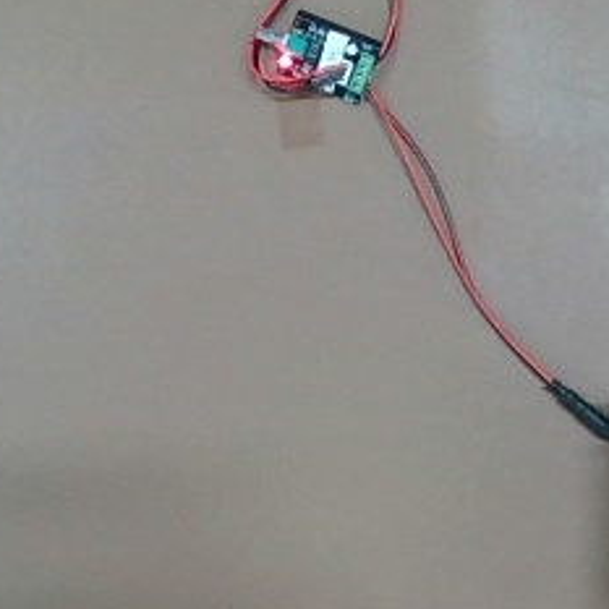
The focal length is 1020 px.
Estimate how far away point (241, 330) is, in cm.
57.5
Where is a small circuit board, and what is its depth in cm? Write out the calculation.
Pixel: (317, 48)
Endpoints: (284, 39), (371, 75)
Apparent size = √((371 − 284)² + (75 − 39)²) = 94 px
Real size ≈ 5.0 cm
Distance from the camera = focal length × real size ÷ apparent size = 1020 × 5.0 ÷ 94 = 54.3 cm
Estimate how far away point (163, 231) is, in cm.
56.8
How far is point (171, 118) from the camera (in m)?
0.557
